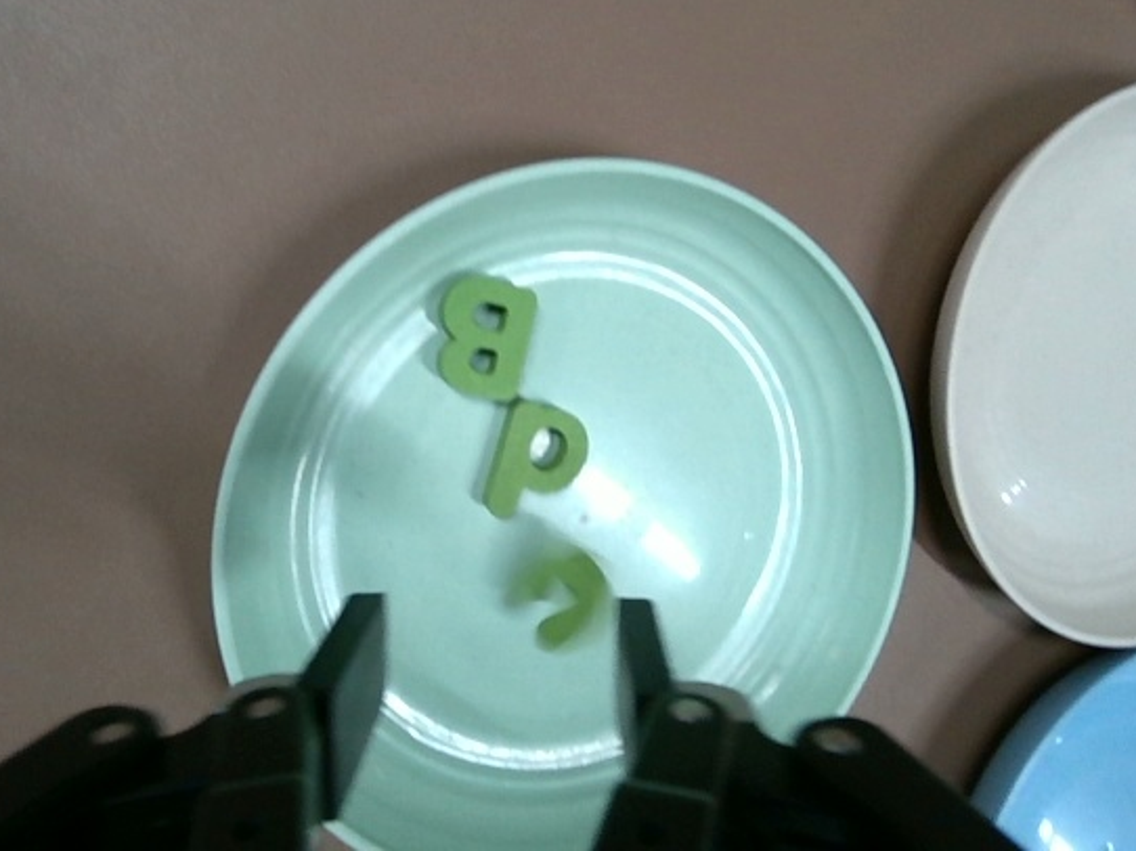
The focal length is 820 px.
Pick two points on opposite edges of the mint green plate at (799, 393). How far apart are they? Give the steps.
True size ≈ 19.4 cm
Edges: (227, 672), (877, 331)
Size in the image = sqrt((877 - 227)^2 + (672 - 331)^2) = 734 px
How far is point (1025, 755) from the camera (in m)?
0.285
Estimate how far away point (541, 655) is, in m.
0.234
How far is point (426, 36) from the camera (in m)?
0.213
